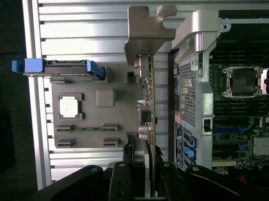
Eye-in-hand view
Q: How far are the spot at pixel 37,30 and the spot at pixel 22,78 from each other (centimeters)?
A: Best guess: 104.4 cm.
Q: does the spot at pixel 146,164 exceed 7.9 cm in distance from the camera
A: Yes.
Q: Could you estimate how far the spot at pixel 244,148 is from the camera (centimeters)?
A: The spot at pixel 244,148 sits about 40.6 cm away.
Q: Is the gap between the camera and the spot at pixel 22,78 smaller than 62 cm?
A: No.
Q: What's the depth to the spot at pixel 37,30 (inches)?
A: I'd estimate 15.4 in.
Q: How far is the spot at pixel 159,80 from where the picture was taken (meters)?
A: It's 0.407 m away.
